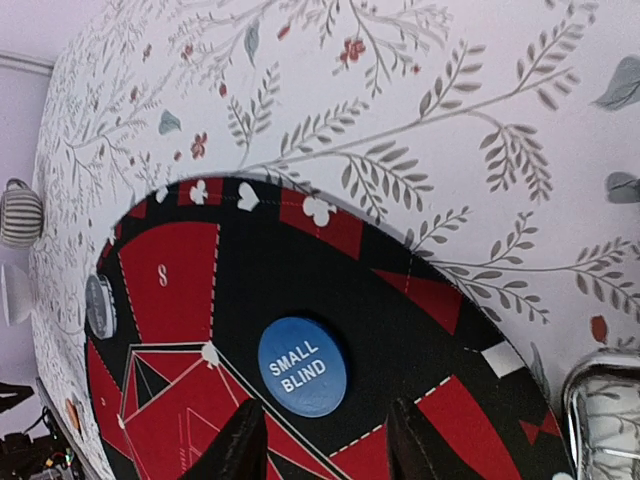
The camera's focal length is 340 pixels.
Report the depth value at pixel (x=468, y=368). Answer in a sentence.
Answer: Along the camera's viewing axis, pixel (x=468, y=368) is 0.109 meters out.
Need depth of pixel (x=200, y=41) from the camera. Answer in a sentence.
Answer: The distance between the lens and pixel (x=200, y=41) is 0.198 meters.
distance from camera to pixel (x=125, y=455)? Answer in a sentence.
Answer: Pixel (x=125, y=455) is at a depth of 0.275 meters.
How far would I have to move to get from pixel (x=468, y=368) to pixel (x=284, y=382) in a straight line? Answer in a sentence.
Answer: A straight line from pixel (x=468, y=368) to pixel (x=284, y=382) would be 0.084 meters long.
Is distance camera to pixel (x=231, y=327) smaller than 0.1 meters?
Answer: no
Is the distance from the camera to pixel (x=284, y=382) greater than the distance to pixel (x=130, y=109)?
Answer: no
